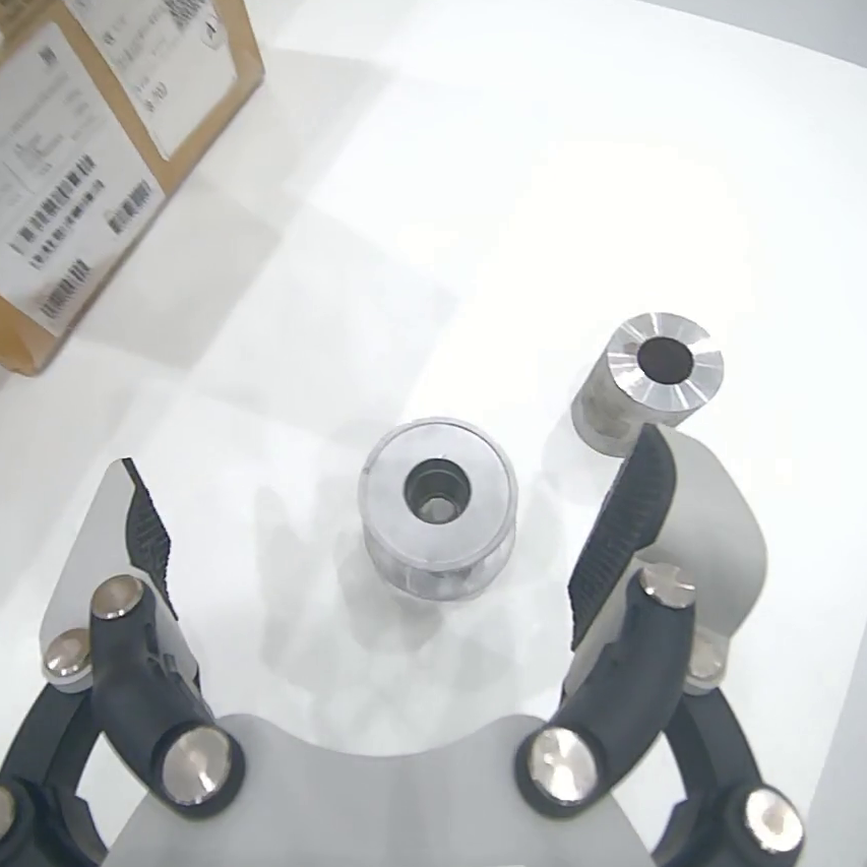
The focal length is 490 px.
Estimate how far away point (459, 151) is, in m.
0.277
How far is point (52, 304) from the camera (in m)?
0.218
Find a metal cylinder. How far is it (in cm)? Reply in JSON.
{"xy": [659, 370], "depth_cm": 16.8}
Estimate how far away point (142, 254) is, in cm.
27.0
